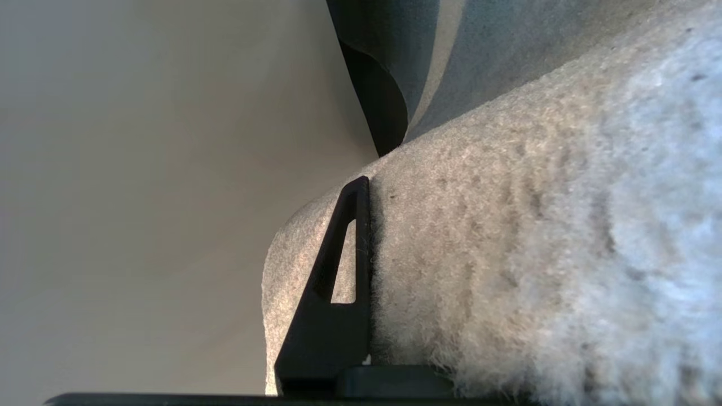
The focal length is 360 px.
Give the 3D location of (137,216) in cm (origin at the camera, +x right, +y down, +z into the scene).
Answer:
(-14.9, 0.8, 23.9)

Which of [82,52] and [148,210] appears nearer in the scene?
[82,52]

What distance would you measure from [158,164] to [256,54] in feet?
0.313

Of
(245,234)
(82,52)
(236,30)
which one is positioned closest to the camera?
(82,52)

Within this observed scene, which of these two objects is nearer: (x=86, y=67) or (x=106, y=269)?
(x=86, y=67)

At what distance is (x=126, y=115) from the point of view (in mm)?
202

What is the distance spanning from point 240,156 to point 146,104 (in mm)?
75

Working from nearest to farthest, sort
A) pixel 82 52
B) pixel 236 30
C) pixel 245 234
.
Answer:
pixel 82 52, pixel 236 30, pixel 245 234

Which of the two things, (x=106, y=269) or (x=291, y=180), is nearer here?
(x=106, y=269)

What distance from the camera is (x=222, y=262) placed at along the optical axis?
0.316m

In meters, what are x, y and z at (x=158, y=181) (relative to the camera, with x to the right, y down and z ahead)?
(-0.134, -0.015, 0.236)

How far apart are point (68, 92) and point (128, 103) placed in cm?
2.7

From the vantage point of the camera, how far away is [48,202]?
0.198m

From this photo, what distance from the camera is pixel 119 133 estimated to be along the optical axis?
0.672ft

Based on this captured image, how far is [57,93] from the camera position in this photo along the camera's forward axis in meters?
0.176

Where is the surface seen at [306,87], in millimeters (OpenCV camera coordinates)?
(-45, -91, 283)

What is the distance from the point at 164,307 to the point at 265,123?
17.3 centimetres

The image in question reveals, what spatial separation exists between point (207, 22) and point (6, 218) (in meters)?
0.150

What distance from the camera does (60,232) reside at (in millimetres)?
210

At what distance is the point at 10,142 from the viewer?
175 mm

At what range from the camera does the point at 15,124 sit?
0.172 meters

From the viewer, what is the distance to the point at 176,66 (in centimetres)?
20.7

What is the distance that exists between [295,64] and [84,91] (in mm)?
131
